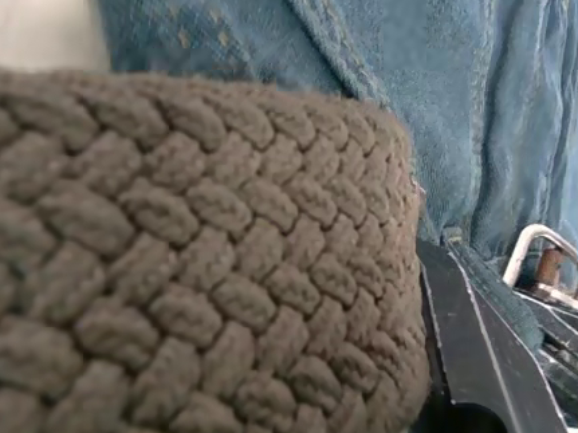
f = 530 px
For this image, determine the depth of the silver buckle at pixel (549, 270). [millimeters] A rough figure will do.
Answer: 212
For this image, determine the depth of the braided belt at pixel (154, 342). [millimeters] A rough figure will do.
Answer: 53
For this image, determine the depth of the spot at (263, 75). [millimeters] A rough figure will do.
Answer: 102
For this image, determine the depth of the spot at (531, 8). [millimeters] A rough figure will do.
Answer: 202
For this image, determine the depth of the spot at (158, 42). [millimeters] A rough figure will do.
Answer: 91
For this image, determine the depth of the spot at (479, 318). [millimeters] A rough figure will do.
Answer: 66
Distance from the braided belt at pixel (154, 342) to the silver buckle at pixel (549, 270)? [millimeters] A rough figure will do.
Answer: 201
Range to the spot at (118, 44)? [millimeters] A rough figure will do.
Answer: 91
